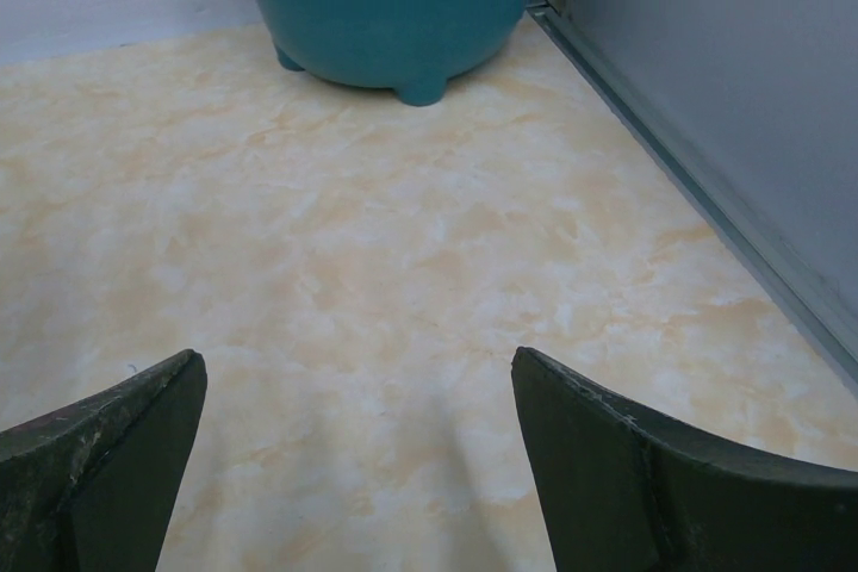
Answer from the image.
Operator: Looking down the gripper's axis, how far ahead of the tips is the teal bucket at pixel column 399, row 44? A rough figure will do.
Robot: Close to 0.25 m.
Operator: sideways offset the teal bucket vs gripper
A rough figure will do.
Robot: Close to 0.02 m right.
